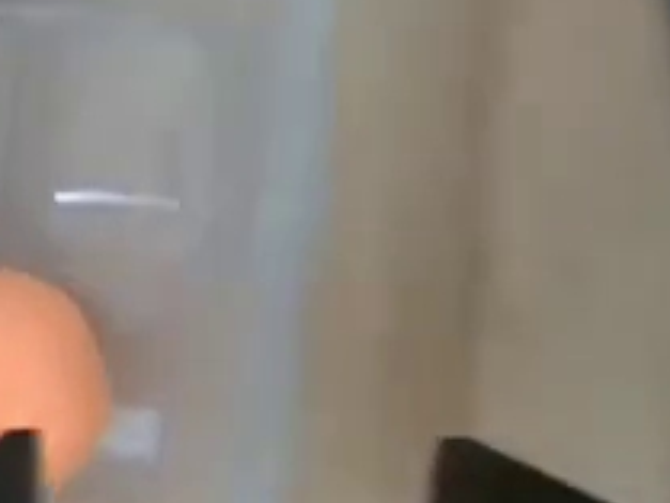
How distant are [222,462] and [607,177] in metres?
0.118

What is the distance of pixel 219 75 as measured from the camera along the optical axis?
26.6 cm

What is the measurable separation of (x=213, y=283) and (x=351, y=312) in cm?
3.5

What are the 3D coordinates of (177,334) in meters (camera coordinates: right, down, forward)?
(-0.040, 0.021, 0.263)

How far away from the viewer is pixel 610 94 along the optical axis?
0.273m

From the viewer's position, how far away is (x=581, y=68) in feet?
0.896

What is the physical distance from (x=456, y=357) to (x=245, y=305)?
5.4 cm

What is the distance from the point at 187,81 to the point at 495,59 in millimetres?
76

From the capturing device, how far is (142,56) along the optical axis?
26.5cm

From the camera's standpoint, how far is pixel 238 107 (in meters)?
0.267

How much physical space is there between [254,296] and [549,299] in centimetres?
7.2

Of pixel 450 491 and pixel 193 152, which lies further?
pixel 193 152

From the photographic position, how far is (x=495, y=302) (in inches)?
10.60

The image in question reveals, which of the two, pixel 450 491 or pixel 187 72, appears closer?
pixel 450 491

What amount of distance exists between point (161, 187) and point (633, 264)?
11.7cm

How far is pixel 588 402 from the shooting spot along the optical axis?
0.270m

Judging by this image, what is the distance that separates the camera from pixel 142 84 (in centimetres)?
26.4

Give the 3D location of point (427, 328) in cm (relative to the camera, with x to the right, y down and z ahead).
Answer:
(2.2, 1.9, 26.8)

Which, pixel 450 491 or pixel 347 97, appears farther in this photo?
pixel 347 97

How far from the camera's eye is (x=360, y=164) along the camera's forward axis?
0.268m

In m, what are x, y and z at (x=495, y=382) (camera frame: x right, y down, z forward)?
(0.038, 0.033, 0.268)
